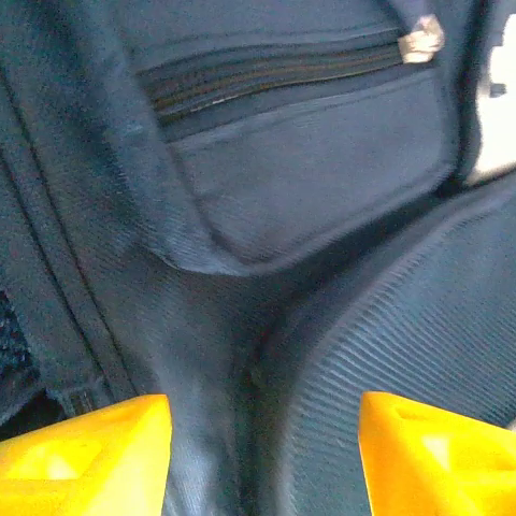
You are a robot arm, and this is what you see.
Query: What vertical correction in the tool frame aligns the tool tip with the black zipper located at 190,91?
Result: 6.6 cm up
Query: whats the distance gripper tips -> the metal zip slider located at 419,45
Result: 11.6 cm
Query: For alignment with the black zipper located at 190,91, would you move the gripper left or right?
Result: left
Query: What distance separates the black zipper located at 190,91 from the camera?
Result: 8.1 cm
